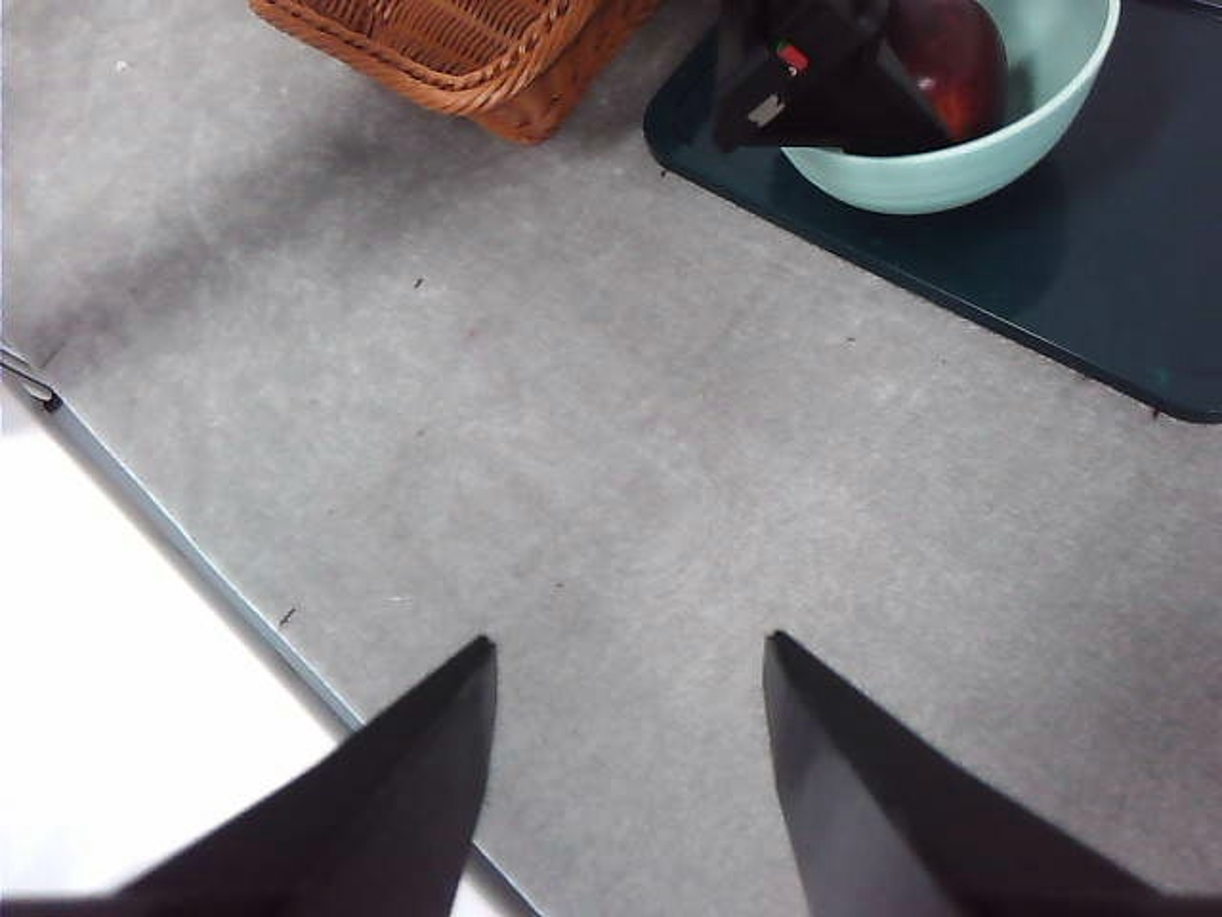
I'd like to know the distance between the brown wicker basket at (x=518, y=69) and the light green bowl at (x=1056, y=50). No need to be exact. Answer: ~8 inches
